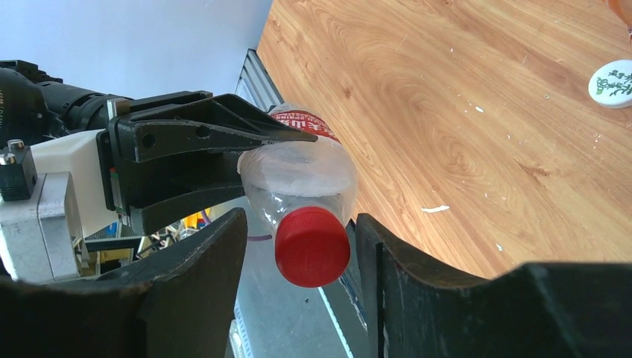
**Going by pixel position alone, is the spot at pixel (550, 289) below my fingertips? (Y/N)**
Y.

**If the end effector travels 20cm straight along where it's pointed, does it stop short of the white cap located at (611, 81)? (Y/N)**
N.

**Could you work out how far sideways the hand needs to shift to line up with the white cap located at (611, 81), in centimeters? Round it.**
20cm right.

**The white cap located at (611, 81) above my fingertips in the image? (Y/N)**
Y.

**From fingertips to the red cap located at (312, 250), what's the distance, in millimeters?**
Roughly 26mm.

